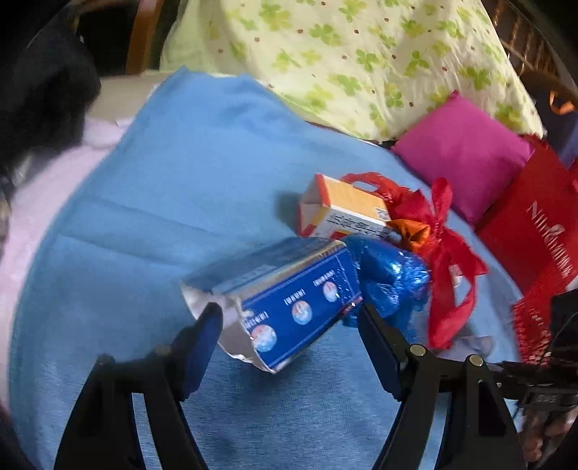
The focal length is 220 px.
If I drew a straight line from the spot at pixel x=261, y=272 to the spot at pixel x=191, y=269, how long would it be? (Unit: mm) Approximately 68 millimeters.
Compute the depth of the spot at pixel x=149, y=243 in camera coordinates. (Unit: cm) Approximately 14.8 centimeters.
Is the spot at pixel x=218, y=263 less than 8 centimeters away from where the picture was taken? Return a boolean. False
